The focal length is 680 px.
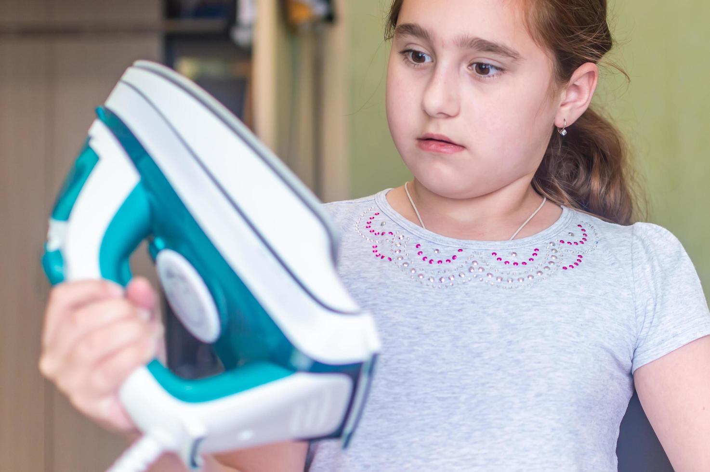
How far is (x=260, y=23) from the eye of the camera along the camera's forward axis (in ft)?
4.76

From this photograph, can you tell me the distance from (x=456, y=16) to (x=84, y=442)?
1.70m

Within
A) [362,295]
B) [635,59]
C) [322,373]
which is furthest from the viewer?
[635,59]

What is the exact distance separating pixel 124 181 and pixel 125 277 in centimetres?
6

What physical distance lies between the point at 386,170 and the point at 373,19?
0.31m

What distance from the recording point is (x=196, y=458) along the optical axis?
0.37 m

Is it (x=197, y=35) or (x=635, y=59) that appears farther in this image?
(x=197, y=35)

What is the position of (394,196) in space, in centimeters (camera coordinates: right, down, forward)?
(5, -5, 84)

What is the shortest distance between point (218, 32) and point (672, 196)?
1110mm

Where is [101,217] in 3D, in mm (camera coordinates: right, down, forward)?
(-167, -12, 449)

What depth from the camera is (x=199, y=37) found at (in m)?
1.73

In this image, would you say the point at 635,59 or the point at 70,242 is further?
the point at 635,59

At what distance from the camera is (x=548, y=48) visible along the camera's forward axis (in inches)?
28.0

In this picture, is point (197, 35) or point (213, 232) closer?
point (213, 232)

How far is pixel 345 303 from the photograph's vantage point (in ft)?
1.21

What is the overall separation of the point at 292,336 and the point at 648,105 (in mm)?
920

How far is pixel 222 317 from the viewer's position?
0.42 meters

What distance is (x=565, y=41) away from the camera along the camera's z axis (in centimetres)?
73

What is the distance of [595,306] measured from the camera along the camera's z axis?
73 centimetres

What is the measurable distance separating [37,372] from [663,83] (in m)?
1.67

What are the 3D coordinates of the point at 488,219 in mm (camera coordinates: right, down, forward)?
(155, -19, 789)

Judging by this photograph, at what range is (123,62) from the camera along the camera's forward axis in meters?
1.80

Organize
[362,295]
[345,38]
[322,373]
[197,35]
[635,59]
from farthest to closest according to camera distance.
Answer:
[197,35] → [345,38] → [635,59] → [362,295] → [322,373]
